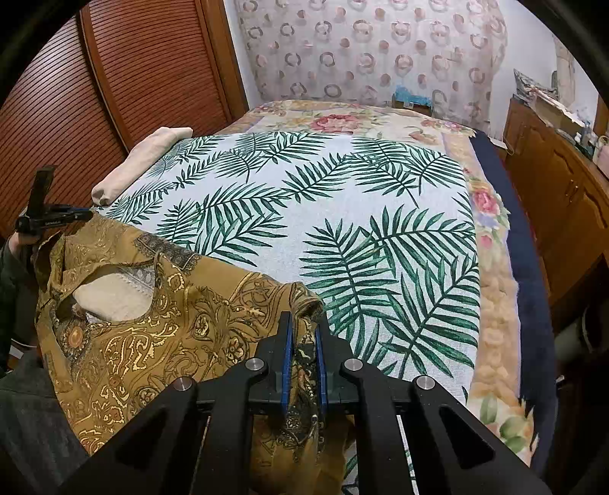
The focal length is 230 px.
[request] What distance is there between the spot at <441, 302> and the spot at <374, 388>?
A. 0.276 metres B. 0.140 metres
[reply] B.
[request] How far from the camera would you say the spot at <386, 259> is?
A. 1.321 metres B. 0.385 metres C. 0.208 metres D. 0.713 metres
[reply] C.
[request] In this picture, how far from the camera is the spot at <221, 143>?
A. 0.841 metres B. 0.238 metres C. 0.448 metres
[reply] C.
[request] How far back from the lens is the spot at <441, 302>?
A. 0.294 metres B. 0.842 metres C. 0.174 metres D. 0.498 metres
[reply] C.
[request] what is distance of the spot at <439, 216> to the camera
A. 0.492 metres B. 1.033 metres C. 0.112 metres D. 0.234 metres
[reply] D.
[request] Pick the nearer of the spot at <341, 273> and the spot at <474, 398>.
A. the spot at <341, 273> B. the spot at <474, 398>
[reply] A.
